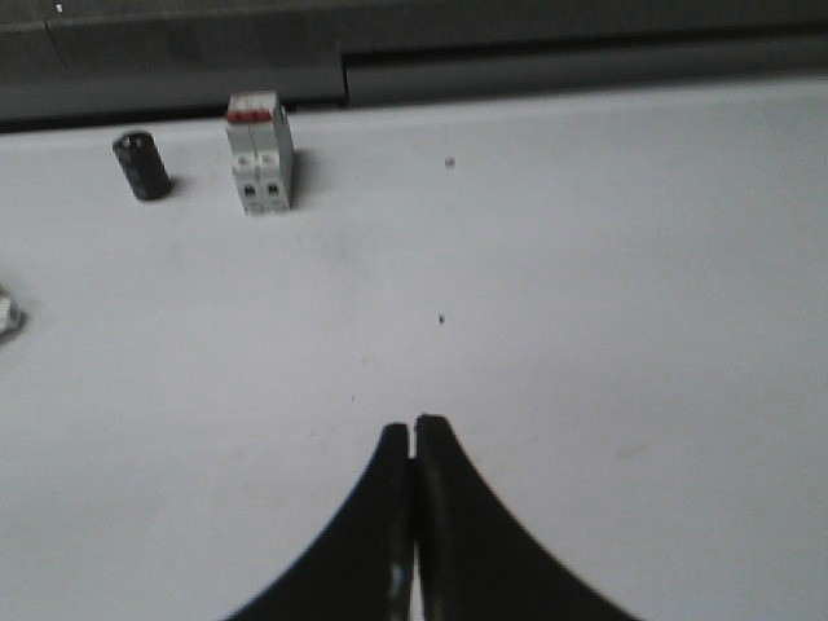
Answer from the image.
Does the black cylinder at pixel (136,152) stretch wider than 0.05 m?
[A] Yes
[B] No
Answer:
[B]
